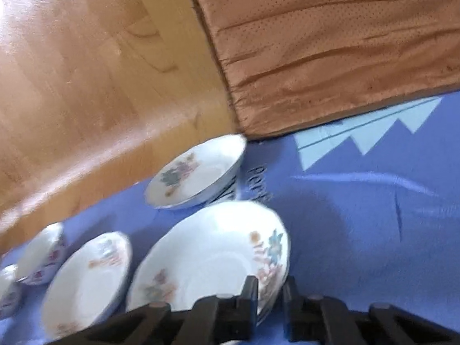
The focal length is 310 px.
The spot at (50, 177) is six centimetres above the table.
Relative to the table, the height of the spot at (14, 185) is nine centimetres.
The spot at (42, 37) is twenty-six centimetres above the table.
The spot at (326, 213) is zero centimetres above the table.
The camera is fourteen centimetres above the table.
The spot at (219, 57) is nine centimetres above the table.
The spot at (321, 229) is zero centimetres above the table.
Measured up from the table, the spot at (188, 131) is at two centimetres.
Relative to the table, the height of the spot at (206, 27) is fourteen centimetres.
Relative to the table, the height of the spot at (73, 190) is two centimetres.
